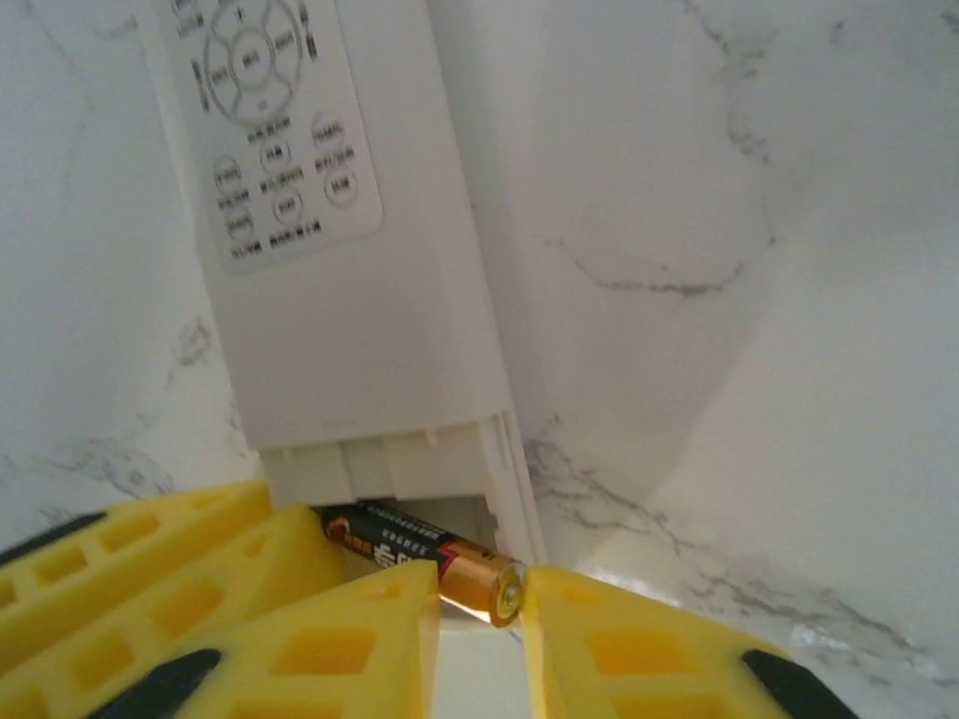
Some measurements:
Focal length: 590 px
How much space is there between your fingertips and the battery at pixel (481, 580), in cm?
0.2 cm

